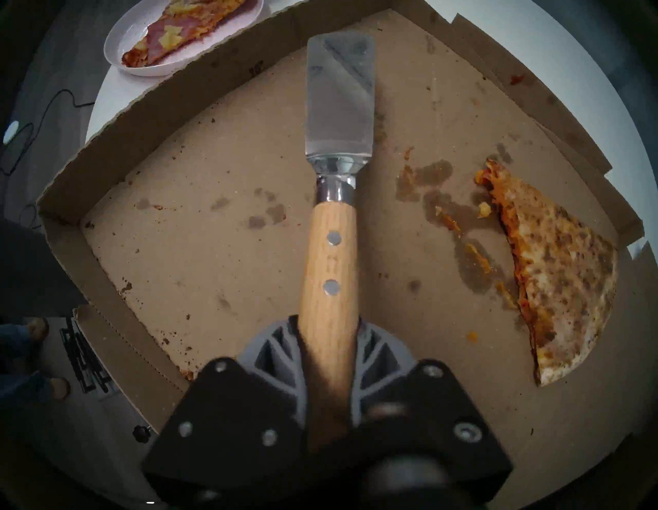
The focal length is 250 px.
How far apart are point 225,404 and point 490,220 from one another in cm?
23.3

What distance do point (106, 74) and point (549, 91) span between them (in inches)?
18.86

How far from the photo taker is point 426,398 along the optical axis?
6.3 cm

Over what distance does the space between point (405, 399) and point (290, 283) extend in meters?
0.127

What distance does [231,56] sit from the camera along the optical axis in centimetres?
18.3

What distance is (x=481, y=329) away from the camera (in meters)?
0.187

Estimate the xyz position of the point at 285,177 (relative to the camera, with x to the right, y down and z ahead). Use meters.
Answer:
(-0.031, -0.057, 0.197)

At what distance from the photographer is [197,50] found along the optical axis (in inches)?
8.51

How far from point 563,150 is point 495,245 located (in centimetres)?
16.9

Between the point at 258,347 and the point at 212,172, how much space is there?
0.157 metres

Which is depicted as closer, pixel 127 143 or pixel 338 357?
pixel 338 357

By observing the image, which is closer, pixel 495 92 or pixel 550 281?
pixel 550 281

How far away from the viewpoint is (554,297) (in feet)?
0.598

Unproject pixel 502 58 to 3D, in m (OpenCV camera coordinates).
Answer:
(0.191, -0.205, 0.217)

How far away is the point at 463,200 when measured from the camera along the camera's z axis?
8.15 inches

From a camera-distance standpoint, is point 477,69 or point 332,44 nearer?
point 332,44

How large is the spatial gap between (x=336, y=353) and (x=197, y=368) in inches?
4.93

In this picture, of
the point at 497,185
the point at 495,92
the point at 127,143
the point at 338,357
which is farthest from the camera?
the point at 495,92

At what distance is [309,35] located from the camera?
0.726ft

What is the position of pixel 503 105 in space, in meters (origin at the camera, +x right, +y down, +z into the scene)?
(0.194, -0.156, 0.236)

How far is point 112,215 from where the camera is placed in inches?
6.99

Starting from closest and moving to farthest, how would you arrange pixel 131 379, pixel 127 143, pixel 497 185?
pixel 131 379
pixel 127 143
pixel 497 185

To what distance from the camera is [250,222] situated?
18.7 centimetres
